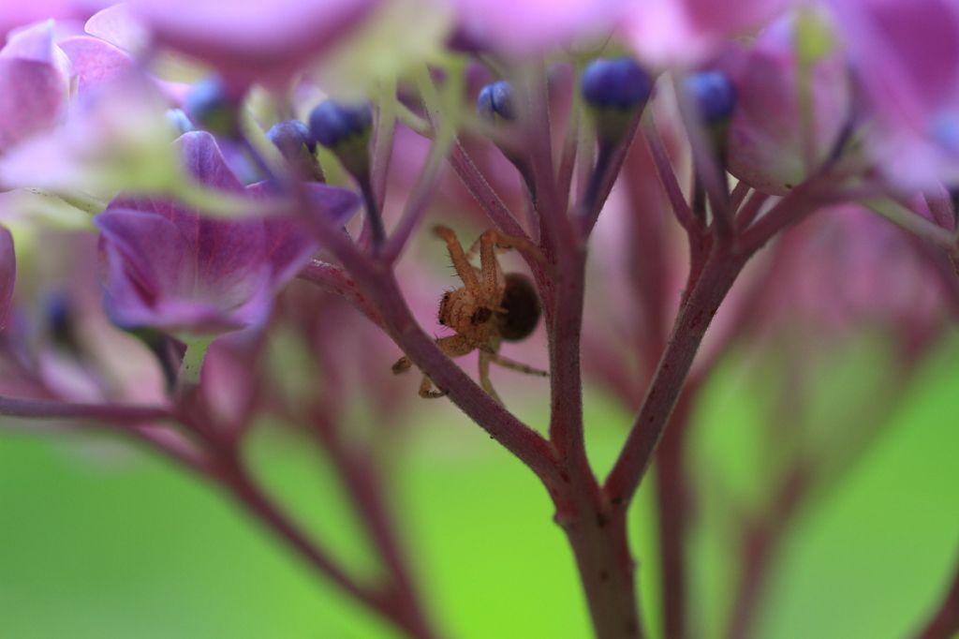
Question: Distance of the hydrangea flower at <203, 252> from the lens?
Answer: 7.9 cm

Question: If I'm looking through this camera, how far away is the flower bud at <614, 94>?
Answer: 7.4 cm

Question: Along the viewing direction, how far away is the surface at <853, 19>?
Answer: 6.7 cm

Question: Estimate the real-world distance between the purple petal at <145, 257> and the surface at <728, 248>.
Answer: 3.4 cm

